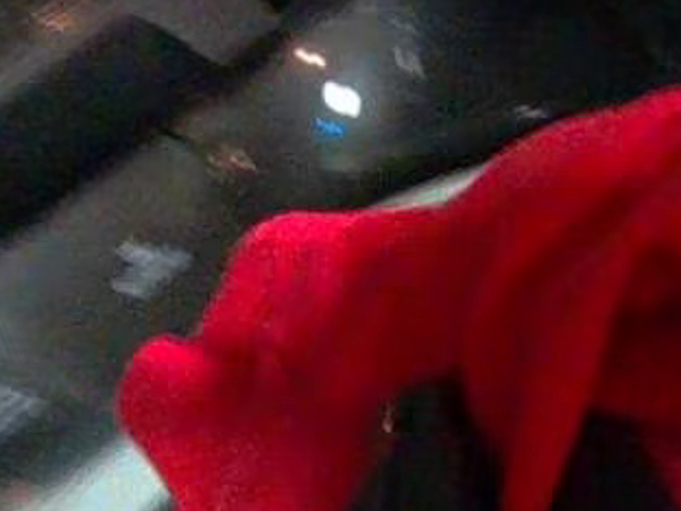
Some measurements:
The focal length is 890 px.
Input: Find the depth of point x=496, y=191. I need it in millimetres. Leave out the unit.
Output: 89
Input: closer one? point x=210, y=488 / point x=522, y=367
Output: point x=522, y=367
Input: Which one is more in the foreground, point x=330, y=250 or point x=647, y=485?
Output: point x=647, y=485
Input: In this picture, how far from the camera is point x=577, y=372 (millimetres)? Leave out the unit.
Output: 68
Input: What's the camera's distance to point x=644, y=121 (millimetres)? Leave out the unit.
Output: 77
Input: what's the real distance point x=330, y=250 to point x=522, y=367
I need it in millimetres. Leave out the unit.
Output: 49
